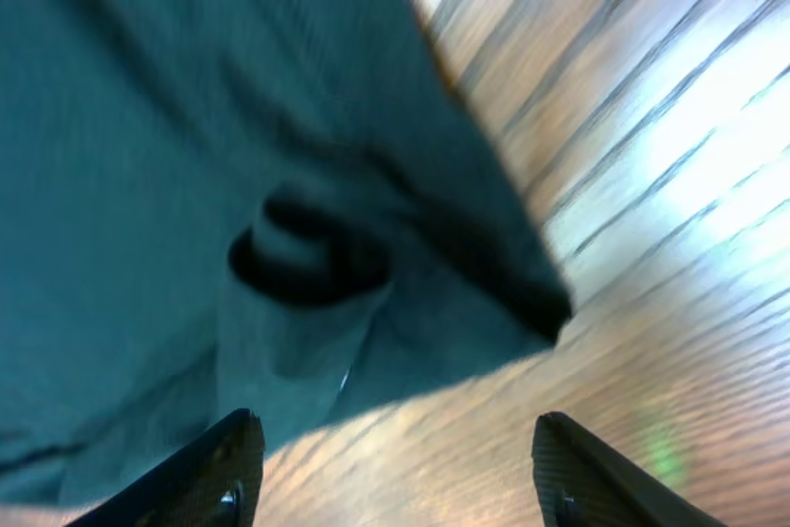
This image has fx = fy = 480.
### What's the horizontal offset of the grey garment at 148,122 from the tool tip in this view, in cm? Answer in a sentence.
Measured sideways from the fingers, the position of the grey garment at 148,122 is 5.9 cm to the left.

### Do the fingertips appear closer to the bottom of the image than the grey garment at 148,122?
Yes.

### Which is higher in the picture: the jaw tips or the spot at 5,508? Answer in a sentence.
The jaw tips are higher in the picture.

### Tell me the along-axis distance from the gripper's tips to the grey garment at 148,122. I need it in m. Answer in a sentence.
Depth-wise, along the approach, the grey garment at 148,122 lies in front of the fingers by 0.043 m.

